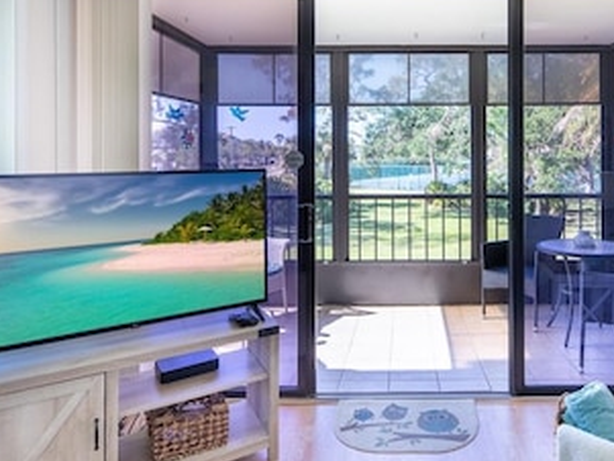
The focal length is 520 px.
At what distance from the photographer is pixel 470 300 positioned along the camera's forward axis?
15.3 ft

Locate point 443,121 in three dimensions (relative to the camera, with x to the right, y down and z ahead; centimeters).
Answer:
(131, -104, 467)

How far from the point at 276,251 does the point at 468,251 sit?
2.39 m

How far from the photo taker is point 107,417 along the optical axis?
7.61ft

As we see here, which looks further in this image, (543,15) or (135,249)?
(543,15)

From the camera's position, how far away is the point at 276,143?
305 centimetres

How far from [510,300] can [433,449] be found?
36.6 inches

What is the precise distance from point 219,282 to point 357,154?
262 cm

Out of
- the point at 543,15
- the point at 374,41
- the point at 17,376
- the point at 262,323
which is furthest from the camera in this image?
the point at 374,41

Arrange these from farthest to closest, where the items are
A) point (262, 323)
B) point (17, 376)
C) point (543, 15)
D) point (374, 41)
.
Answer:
1. point (374, 41)
2. point (543, 15)
3. point (262, 323)
4. point (17, 376)

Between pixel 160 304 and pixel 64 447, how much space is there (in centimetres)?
58

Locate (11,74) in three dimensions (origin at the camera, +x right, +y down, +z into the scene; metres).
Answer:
(-1.48, -0.84, 2.92)

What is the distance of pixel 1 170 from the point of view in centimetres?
301

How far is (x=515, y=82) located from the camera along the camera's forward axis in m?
2.75

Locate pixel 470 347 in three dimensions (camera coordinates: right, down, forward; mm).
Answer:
(1213, 829, 3799)

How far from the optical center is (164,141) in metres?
3.14

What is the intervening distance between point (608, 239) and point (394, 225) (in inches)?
82.6

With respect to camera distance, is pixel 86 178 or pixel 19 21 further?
pixel 19 21

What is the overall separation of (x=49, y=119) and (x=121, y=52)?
0.51 m

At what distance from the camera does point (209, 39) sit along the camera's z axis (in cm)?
315

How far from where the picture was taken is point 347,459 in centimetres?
262

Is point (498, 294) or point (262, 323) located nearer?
point (262, 323)

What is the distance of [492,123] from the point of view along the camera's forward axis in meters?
4.55
